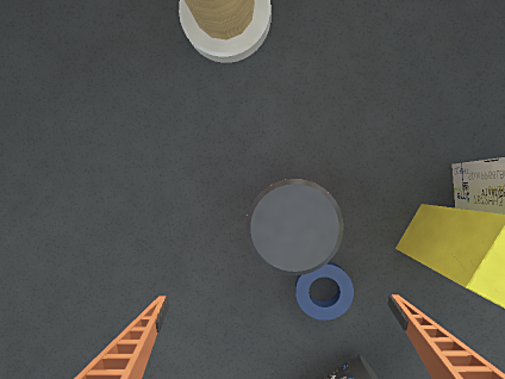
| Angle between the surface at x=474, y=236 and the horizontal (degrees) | 90 degrees |
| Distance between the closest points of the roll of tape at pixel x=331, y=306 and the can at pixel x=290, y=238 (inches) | 0.7 in |
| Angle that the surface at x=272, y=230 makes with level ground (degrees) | 0 degrees |
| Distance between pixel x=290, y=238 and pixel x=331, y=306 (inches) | 5.2 in |
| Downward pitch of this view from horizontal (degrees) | 85 degrees |
